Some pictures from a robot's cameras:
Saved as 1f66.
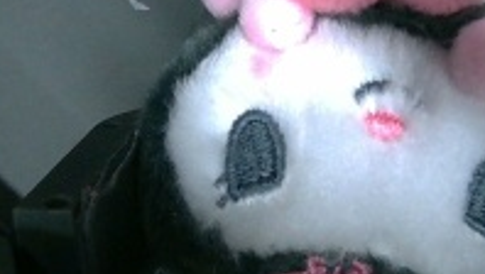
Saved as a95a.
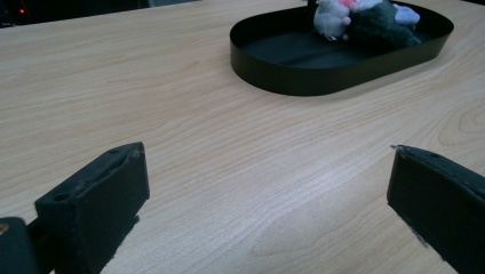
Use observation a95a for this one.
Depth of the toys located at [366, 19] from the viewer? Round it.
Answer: 29 cm.
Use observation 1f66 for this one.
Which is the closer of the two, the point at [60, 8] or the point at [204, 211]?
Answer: The point at [204, 211].
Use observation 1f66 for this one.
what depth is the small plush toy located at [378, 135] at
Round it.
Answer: 6 cm.
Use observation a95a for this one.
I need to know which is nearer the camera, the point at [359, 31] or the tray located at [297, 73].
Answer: The tray located at [297, 73].
